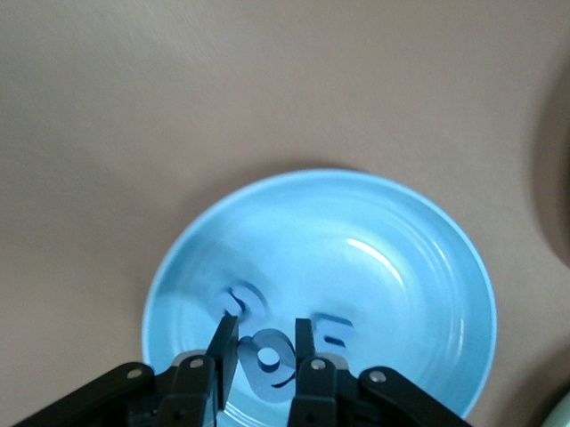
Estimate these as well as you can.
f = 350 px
[INFO] point [132, 85] distance from lens: 18.6 centimetres
[INFO] point [400, 161] depth from viewpoint: 20.0 centimetres
[INFO] camera range to point [421, 72]: 19.1 centimetres
[INFO] point [150, 108] depth: 18.8 centimetres
[INFO] depth at point [427, 261]: 20.1 centimetres
